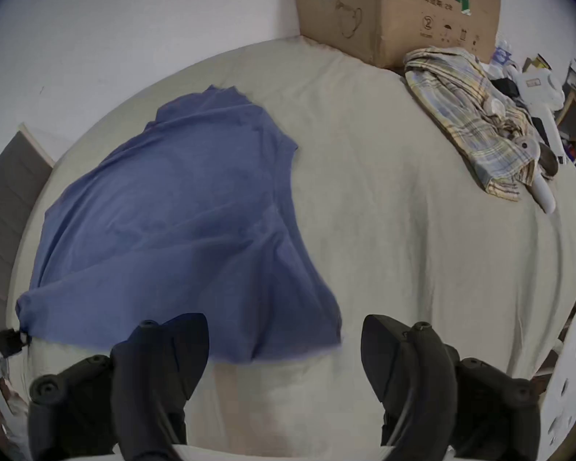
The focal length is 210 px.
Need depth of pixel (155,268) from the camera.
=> approx. 21 centimetres
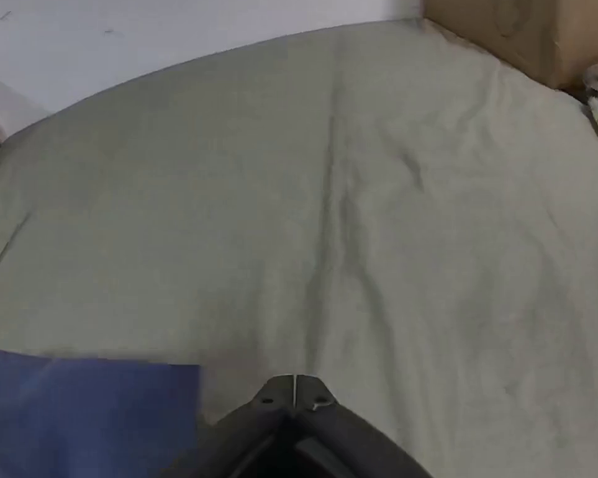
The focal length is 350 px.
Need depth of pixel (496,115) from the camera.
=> approx. 42 centimetres
